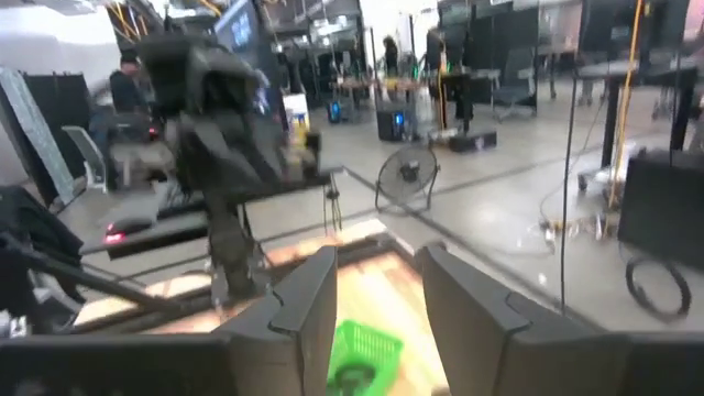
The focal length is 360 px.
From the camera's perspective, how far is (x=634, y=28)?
210.6cm

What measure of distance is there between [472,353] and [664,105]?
595.7 centimetres

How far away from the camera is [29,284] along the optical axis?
0.624 metres

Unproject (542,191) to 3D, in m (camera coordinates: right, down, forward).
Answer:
(1.713, -0.072, 3.122)

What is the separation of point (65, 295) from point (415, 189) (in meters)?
2.467

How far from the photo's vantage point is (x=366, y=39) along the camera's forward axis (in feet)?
18.345

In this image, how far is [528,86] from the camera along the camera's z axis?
18.259 ft

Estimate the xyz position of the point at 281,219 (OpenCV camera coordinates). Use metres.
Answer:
(-0.633, 0.180, 3.315)

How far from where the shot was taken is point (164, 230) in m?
1.034

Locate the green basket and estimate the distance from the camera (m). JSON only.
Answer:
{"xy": [363, 352], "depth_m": 0.574}

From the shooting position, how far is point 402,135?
526.4cm

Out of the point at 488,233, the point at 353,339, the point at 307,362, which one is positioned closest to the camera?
the point at 307,362

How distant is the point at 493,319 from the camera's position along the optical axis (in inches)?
2.56

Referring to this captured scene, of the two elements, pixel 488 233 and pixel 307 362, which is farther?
pixel 488 233

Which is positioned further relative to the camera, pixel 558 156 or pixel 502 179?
pixel 558 156

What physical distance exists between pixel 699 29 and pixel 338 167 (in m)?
2.569

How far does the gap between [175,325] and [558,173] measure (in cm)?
369.0

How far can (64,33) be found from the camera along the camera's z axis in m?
4.529
